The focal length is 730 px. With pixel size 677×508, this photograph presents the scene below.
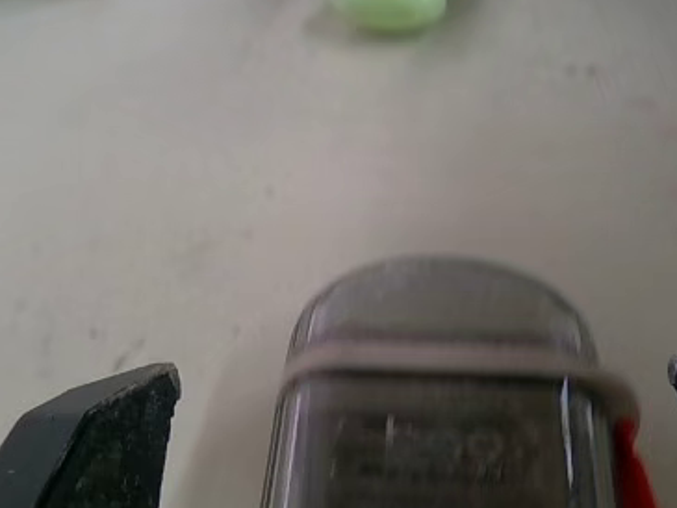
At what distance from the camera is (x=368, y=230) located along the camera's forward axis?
0.227 m

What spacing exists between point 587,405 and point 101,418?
89 millimetres

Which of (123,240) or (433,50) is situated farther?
(433,50)

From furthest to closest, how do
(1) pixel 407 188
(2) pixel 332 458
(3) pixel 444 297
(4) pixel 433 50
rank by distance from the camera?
(4) pixel 433 50
(1) pixel 407 188
(3) pixel 444 297
(2) pixel 332 458

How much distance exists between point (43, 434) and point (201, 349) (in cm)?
12.6

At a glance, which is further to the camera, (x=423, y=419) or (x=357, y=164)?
(x=357, y=164)

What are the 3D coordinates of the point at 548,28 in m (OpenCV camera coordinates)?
(0.090, -0.096, 0.316)

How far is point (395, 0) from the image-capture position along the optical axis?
12.39 inches

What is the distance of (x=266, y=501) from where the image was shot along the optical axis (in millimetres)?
125

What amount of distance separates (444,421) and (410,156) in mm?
143

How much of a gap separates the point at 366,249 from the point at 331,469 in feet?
0.353

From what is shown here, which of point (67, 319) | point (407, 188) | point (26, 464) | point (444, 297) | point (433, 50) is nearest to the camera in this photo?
point (26, 464)

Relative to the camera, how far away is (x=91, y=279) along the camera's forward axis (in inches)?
8.77

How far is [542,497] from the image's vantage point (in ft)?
0.386

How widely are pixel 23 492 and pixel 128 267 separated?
16.6cm

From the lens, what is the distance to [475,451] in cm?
12.3

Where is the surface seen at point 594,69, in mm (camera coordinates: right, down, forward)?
(101, -72, 290)

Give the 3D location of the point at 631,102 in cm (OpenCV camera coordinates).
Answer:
(10.8, -5.5, 27.0)

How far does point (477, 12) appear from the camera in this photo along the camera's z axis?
33.1 centimetres

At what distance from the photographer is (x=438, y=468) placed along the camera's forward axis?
0.398 ft

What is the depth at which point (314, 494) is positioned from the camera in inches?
4.66

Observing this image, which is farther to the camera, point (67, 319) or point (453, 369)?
point (67, 319)
